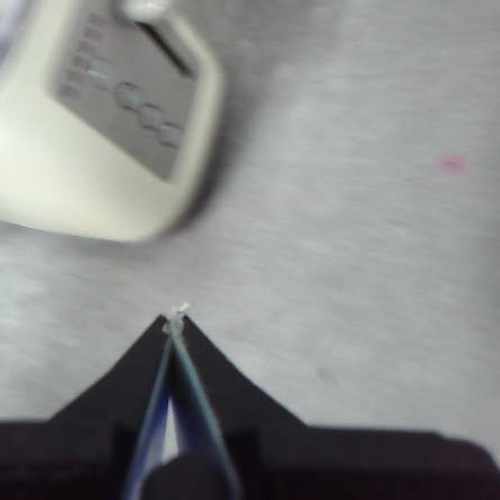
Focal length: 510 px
How far does the hand need to go straight ahead to be even with the toaster seen at (52,116)?
11.9 centimeters
Relative to the hand, does the toaster seen at (52,116) fall on the left or right?
Left
What vertical correction in the tool frame aligns the tool tip with the toaster seen at (52,116)?
Up: 3.6 centimeters
